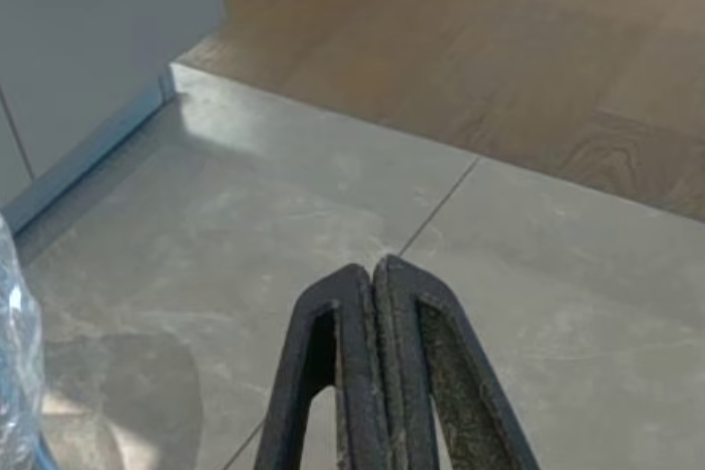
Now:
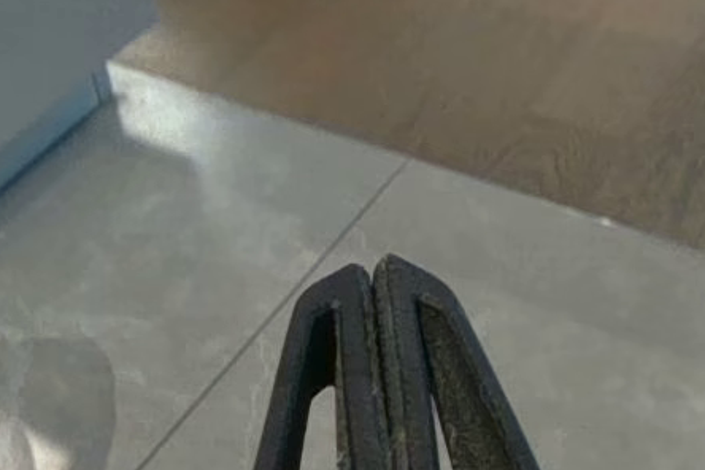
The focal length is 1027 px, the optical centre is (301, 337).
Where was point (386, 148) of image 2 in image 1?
[456, 146]
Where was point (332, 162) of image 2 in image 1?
[403, 160]
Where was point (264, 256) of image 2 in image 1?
[341, 252]
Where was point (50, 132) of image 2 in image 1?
[118, 130]
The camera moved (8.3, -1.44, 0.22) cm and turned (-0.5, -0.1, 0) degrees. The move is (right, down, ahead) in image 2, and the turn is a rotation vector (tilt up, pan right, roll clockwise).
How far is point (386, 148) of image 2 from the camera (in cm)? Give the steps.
Match in image 1: (456, 146)
Lens distortion: small
With the camera's turn undone = (456, 146) rotated by (0.5, 0.1, 0) degrees = (458, 137)
Parallax in x = 458 - 386 = 72 px
Pixels from centre = 458 - 301 = 157 px
Depth = (focal length * move right - pixels from centre * move ahead) / parallax = (1027 * 8.3 - 157 * 0.22) / 72 = (8524.1 - 34.54) / 72 = 8489.56 / 72 = 117.9 cm
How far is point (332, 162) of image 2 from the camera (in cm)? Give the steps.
Match in image 1: (403, 160)
Lens distortion: small
With the camera's turn undone = (403, 160) rotated by (0.5, 0.1, 0) degrees = (405, 151)
Parallax in x = 405 - 332 = 73 px
Pixels from centre = 405 - 301 = 104 px
Depth = (focal length * move right - pixels from centre * move ahead) / parallax = (1027 * 8.3 - 104 * 0.22) / 73 = (8524.1 - 22.88) / 73 = 8501.22 / 73 = 116.5 cm
